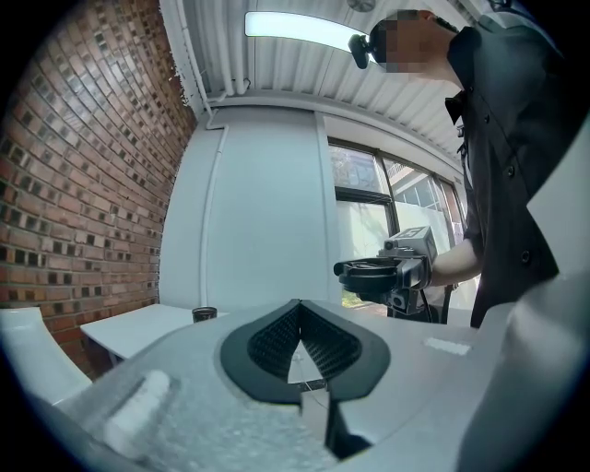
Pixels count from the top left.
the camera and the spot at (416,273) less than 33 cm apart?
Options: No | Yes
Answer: Yes
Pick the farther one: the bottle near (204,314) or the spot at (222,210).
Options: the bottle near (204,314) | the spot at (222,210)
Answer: the spot at (222,210)
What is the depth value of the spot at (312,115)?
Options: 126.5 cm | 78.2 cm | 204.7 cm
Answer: 126.5 cm
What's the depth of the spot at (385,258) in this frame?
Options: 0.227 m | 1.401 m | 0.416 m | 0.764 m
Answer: 0.227 m
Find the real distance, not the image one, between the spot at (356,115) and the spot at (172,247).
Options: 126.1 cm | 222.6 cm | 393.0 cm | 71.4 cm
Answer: 222.6 cm
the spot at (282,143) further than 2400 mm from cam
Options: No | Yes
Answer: No
